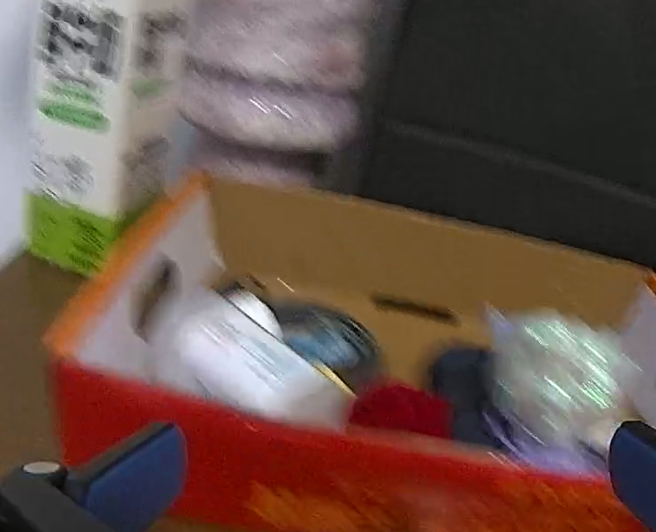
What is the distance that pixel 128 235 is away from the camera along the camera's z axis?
424 mm

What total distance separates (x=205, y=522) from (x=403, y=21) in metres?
0.314

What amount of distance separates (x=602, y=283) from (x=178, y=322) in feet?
0.993

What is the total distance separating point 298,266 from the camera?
46.1 centimetres

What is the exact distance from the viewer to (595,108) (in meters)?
0.412

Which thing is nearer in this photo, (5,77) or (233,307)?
(233,307)

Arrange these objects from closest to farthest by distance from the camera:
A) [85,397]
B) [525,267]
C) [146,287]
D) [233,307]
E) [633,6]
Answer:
[85,397] < [233,307] < [146,287] < [633,6] < [525,267]

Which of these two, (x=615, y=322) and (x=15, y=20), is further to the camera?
(x=15, y=20)

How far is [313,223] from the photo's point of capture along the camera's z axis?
0.446 metres

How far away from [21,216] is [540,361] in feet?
1.769

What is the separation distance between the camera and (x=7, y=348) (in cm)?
34.5

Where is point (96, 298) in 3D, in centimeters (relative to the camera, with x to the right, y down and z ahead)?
(-10.1, 1.4, 27.9)

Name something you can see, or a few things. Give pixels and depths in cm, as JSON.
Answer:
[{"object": "orange cardboard box", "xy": [405, 496], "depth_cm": 24.6}, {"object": "shiny crumpled bag", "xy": [552, 372], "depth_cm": 28.3}, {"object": "black paper bag", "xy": [575, 60], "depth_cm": 40.3}, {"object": "milk carton", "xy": [102, 86], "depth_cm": 36.5}, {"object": "white bottle", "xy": [244, 363], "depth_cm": 27.3}]

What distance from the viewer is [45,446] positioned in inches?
11.41

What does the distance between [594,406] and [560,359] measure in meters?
0.028

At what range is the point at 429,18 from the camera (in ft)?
1.315

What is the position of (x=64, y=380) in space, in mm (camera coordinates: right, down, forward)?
(-102, 44, 239)

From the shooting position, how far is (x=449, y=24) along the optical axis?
0.401 meters
